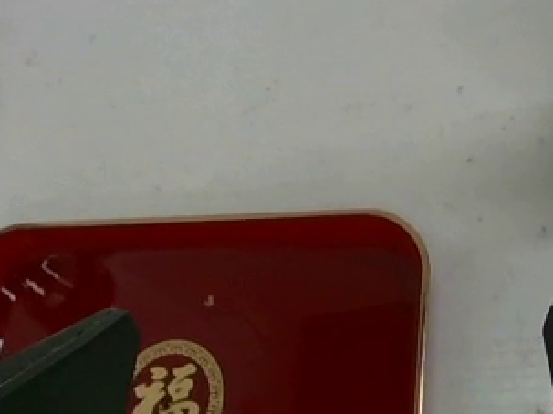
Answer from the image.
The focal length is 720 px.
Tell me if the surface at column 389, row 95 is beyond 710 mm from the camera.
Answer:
no
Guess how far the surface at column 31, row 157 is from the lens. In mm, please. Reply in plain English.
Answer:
The camera is separated from the surface at column 31, row 157 by 429 mm.
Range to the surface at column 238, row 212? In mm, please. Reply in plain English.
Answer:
Seen from the camera, the surface at column 238, row 212 lies at a depth of 359 mm.
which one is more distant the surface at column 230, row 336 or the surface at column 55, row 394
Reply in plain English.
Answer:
Checking the surface at column 230, row 336 against the surface at column 55, row 394, the farther from the camera turns out to be the surface at column 230, row 336.
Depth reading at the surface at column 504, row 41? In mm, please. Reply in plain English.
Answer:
In camera coordinates, the surface at column 504, row 41 has a depth of 347 mm.
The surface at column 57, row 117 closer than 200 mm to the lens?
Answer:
no
